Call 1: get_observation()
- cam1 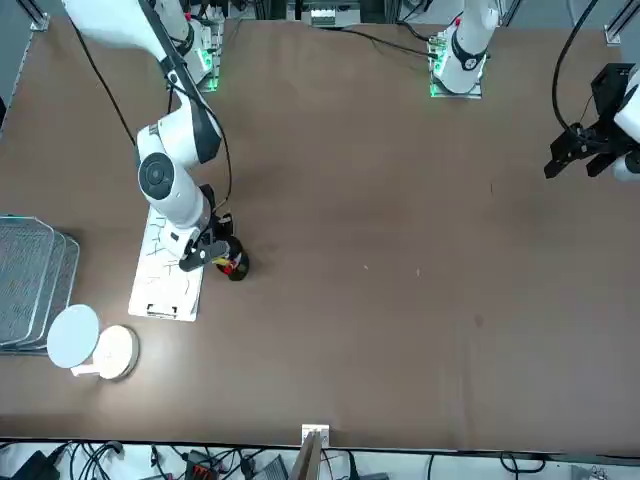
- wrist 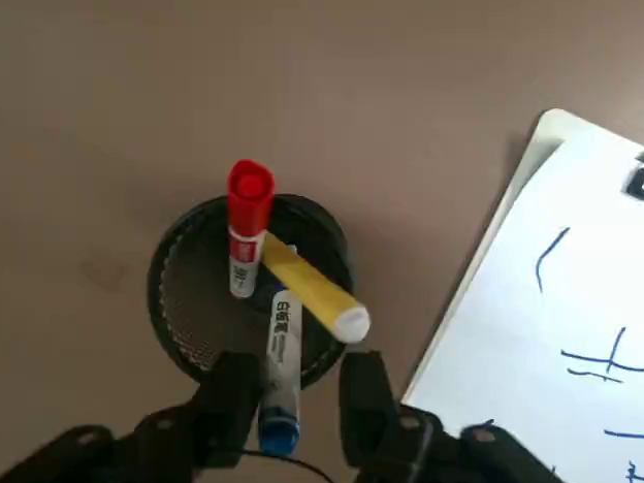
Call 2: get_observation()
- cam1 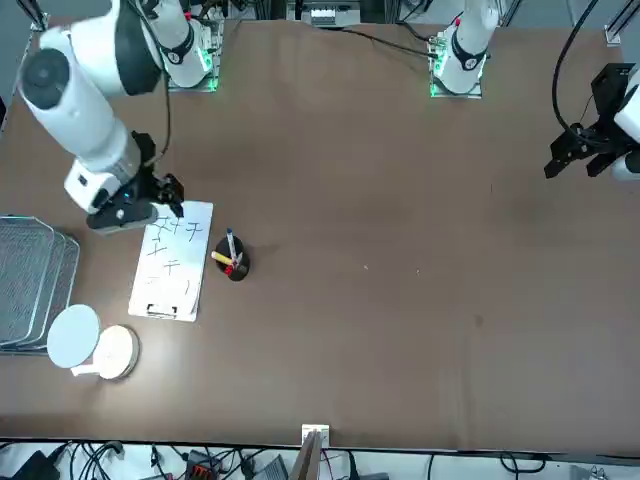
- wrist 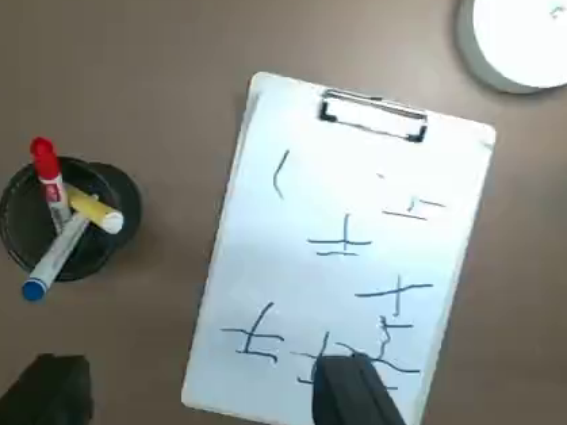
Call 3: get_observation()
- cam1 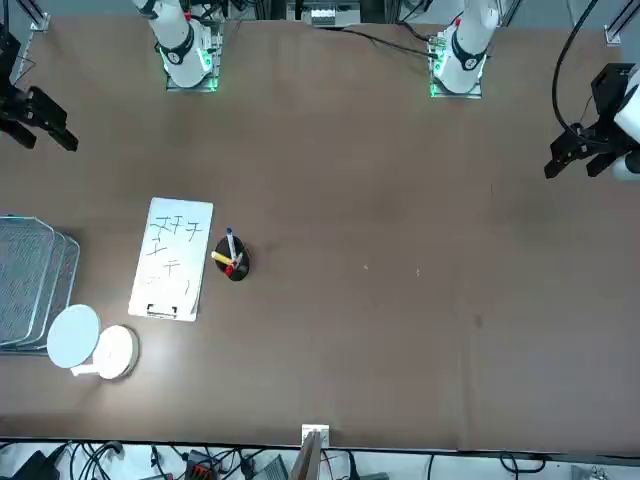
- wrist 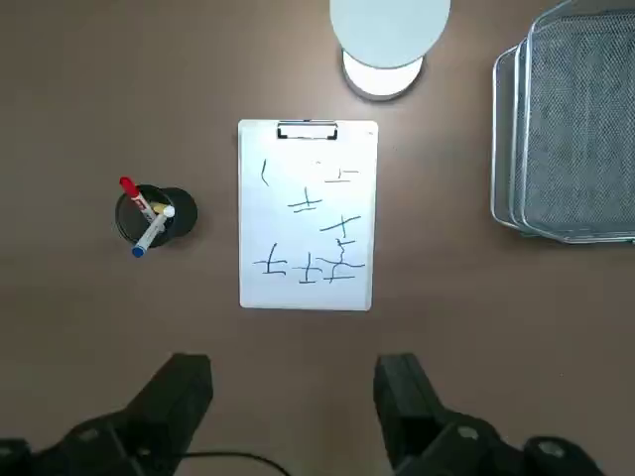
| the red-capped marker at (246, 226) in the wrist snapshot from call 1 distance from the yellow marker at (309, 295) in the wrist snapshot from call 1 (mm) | 38 |
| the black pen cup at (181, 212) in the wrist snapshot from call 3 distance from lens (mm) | 569 |
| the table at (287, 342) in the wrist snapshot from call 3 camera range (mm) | 658 |
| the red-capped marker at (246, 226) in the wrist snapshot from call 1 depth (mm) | 134 |
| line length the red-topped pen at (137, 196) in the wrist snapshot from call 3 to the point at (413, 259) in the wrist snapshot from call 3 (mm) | 424 |
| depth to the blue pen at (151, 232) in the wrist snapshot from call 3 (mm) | 522 |
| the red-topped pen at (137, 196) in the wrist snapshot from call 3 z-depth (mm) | 513 |
